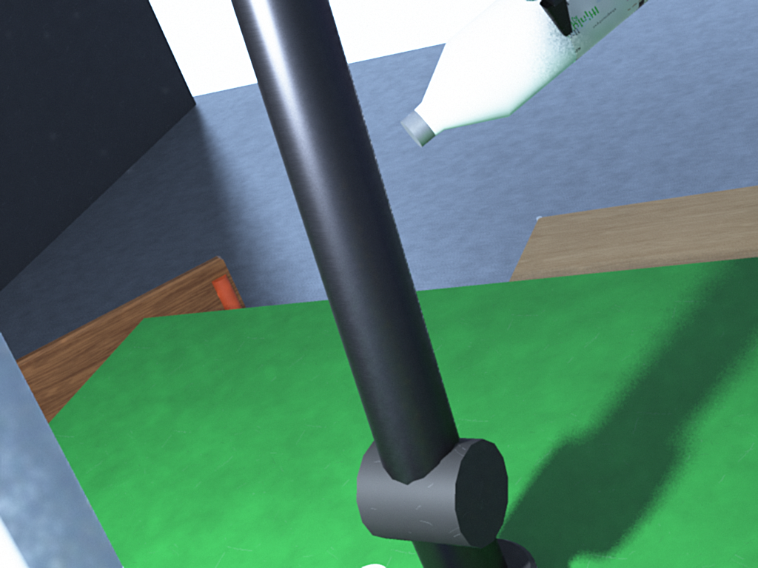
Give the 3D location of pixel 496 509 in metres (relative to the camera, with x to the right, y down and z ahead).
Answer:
(0.088, 0.169, 0.909)

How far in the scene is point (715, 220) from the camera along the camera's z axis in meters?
2.00

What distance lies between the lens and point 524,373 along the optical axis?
1249 millimetres

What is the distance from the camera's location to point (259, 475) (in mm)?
1260

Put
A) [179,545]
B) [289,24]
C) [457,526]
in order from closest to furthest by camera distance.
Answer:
1. [289,24]
2. [457,526]
3. [179,545]

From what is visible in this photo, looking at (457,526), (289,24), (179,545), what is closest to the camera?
(289,24)

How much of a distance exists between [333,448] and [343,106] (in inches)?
21.43

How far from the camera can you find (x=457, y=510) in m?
0.86

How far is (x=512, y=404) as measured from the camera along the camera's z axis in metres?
1.21

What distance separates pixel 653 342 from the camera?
47.87 inches

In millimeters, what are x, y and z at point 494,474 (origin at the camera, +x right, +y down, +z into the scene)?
(86, 142, 909)

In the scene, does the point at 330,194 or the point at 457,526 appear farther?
the point at 457,526

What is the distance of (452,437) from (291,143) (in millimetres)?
249

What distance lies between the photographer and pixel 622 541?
0.99 m

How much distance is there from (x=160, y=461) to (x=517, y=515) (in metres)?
0.47

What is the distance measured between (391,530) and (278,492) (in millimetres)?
335

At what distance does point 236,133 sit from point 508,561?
15.222ft

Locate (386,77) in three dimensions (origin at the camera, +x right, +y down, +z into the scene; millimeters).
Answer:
(34, -915, 5390)

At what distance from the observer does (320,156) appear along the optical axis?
2.604 feet

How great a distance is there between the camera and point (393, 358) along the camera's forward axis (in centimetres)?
84.6

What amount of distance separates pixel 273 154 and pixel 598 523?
4.14 metres

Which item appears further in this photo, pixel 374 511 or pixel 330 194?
pixel 374 511
